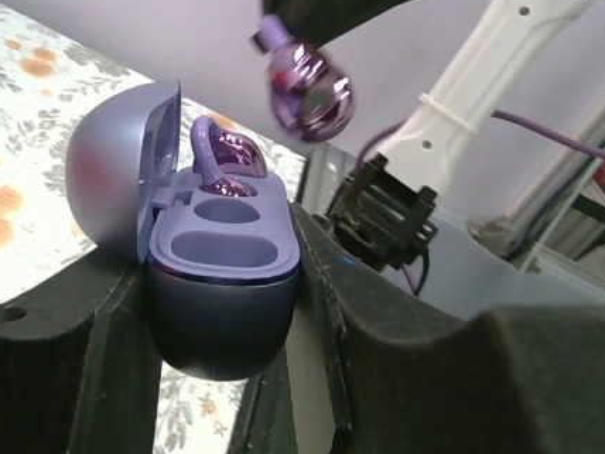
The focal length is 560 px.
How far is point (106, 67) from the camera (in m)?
0.737
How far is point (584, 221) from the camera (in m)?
1.011
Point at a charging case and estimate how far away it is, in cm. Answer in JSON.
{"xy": [239, 296], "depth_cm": 8.8}
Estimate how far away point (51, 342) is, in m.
0.052
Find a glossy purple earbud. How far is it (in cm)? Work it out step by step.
Location: (313, 101)
Endpoints: (272, 107), (322, 53)
Size in pixels = √((322 - 272)² + (107 - 53)²) = 74 px
Actual size ≈ 1.3 cm
Depth = focal length × actual size / size in pixels = 560 × 1.3 / 74 = 9.8 cm
